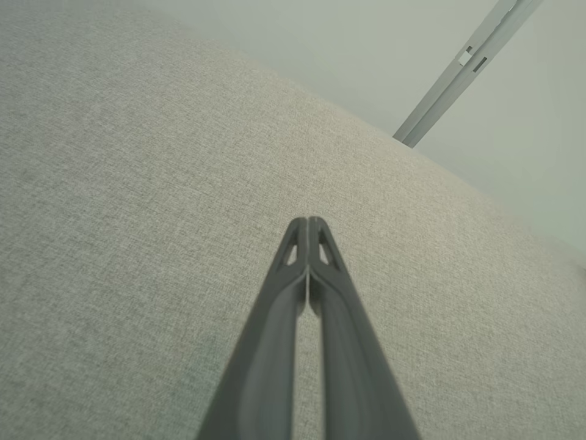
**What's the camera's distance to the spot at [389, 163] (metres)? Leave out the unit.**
0.352

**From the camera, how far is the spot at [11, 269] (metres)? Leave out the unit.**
0.136

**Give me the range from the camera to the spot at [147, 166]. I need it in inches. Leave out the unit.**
7.8

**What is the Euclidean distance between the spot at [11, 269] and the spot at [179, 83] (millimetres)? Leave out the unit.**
203

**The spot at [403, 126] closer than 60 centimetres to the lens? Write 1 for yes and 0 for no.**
0

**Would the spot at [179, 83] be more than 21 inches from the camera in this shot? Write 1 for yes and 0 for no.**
0

